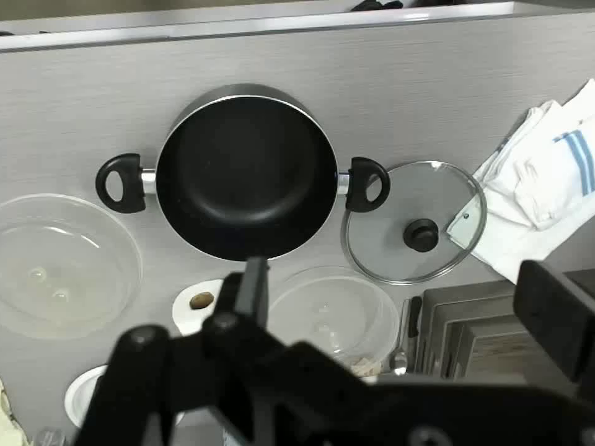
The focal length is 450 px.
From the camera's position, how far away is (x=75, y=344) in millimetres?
839

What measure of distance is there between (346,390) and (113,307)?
760mm

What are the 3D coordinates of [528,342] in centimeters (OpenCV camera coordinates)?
(43.0, 22.4, 83.8)

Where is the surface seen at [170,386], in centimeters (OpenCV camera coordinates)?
(-2.8, 3.6, 10.1)

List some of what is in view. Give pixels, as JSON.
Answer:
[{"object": "glass lid", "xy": [418, 233]}]

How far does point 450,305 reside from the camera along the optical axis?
33.78 inches

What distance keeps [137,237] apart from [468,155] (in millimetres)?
554

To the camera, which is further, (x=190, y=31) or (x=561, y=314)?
(x=190, y=31)

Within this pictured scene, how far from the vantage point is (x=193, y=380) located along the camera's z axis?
0.109 metres

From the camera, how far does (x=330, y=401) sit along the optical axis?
8.2 centimetres

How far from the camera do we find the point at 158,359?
99 millimetres

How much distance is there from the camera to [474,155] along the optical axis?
0.738 m

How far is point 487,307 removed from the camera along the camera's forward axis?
847 mm

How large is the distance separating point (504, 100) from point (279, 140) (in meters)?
0.352

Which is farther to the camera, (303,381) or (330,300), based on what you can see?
(330,300)

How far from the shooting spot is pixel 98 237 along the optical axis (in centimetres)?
71.3

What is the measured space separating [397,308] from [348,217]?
9.71 inches

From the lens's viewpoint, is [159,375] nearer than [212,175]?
Yes
